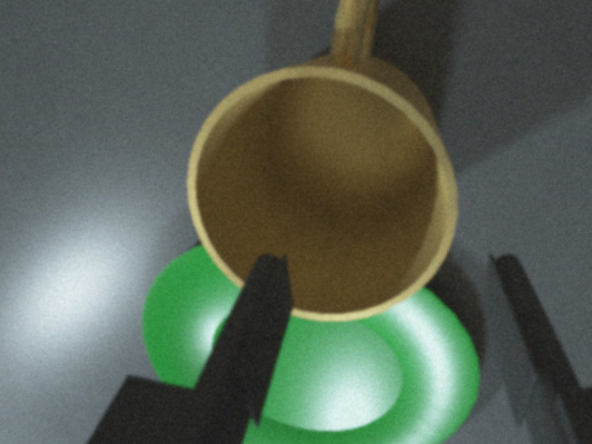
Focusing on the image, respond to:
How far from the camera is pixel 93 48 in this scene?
0.217m

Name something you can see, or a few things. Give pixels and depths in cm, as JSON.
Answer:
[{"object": "mug", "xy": [329, 174], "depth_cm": 20.9}, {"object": "plate", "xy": [326, 372], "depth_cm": 27.4}]

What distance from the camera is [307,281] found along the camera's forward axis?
166 millimetres

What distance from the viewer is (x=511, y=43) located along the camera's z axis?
0.161 m

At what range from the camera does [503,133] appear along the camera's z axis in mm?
181

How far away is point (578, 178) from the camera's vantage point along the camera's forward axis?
0.180 m

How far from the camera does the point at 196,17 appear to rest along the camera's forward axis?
19.4 cm

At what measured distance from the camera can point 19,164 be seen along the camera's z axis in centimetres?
27.4

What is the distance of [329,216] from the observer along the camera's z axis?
0.219 metres
